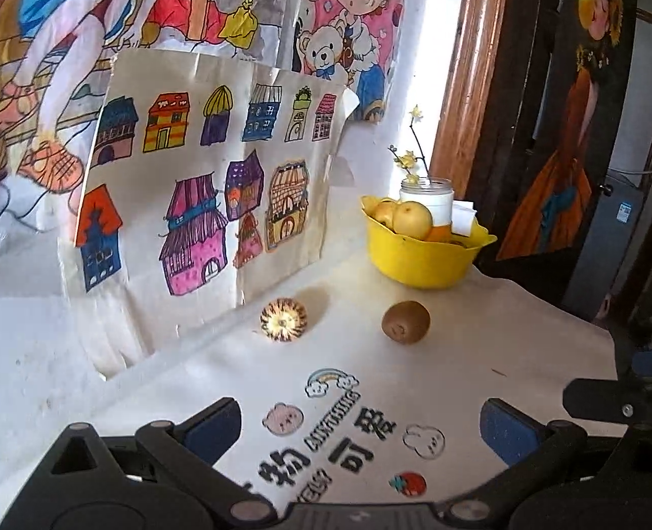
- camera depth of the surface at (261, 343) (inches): 16.3
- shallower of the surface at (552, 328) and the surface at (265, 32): surface at (265, 32)
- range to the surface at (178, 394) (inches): 12.9
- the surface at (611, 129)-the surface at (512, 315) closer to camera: surface at (512, 315)
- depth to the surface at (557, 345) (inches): 18.7
